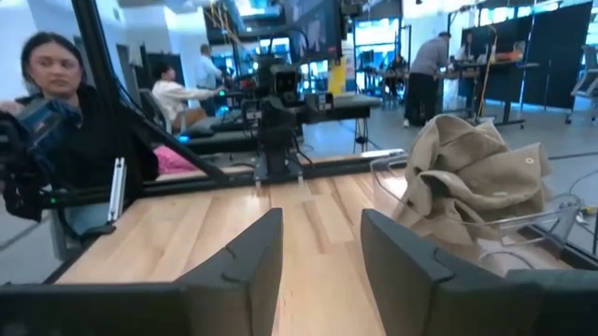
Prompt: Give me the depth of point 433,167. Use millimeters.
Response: That's 421 mm.

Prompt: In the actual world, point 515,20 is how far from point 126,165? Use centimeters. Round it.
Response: It comes to 527 cm.

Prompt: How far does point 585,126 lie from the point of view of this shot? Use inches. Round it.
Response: Around 148 in.

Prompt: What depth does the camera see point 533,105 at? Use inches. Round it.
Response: Estimated at 173 in.

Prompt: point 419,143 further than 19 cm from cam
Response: Yes.

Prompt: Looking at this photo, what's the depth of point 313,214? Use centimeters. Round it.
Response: About 60 cm.

